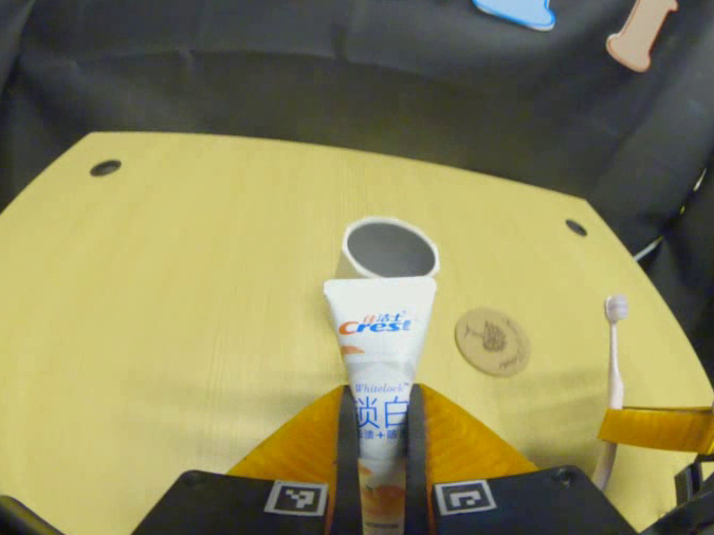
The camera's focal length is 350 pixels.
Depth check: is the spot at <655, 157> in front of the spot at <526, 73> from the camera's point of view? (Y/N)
N
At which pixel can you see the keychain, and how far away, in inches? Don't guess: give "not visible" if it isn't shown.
not visible
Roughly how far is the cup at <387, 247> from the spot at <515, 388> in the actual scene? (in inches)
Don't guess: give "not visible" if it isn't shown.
9
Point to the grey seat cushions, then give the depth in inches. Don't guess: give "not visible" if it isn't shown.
not visible
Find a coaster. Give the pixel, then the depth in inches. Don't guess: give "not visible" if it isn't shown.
<492, 342>, 14 in
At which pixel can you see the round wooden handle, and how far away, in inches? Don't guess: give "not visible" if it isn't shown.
not visible
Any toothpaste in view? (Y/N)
Y
